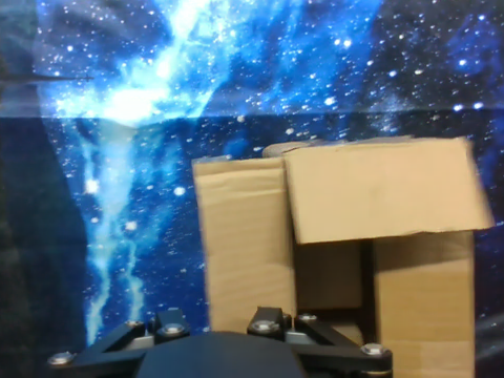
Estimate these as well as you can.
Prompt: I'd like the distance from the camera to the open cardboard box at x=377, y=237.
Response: From the lens, the open cardboard box at x=377, y=237 is about 26.9 cm away.

